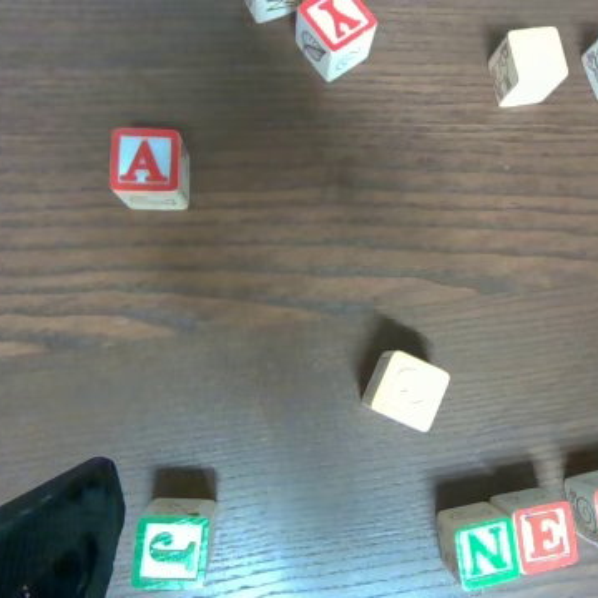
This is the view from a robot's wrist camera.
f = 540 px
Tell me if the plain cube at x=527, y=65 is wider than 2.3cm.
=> yes
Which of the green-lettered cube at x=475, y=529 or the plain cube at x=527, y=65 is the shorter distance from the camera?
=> the green-lettered cube
